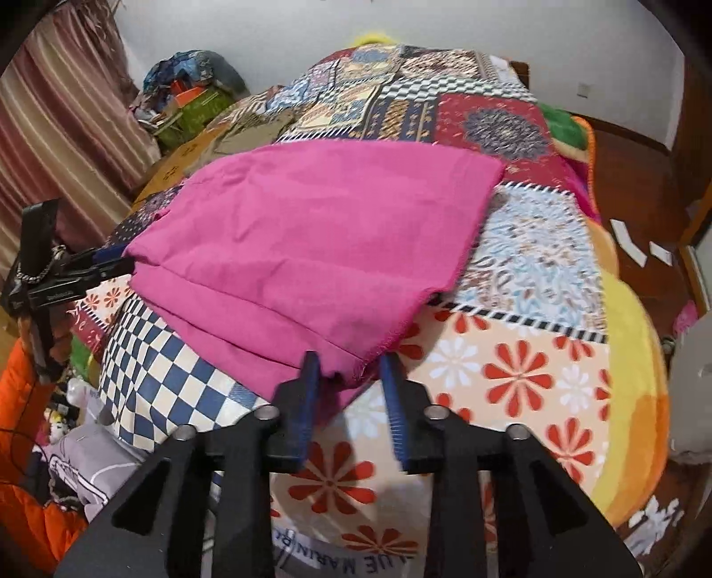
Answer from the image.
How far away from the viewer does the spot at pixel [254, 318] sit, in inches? 5.5 inches
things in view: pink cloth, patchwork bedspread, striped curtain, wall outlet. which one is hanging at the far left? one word Curtain
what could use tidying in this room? The pink cloth on the bed could be straightened and folded neatly. There are white scraps on the floor to the right of the bed to pick up, and the pile of stuff by the left side could be sorted.
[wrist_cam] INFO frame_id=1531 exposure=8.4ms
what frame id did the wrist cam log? The logged frame id is 1531.
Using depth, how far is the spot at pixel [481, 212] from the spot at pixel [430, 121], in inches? 7.6 inches
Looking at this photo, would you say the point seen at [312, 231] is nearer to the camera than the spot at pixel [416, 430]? no
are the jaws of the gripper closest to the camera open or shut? They're open, with a clear gap between them.
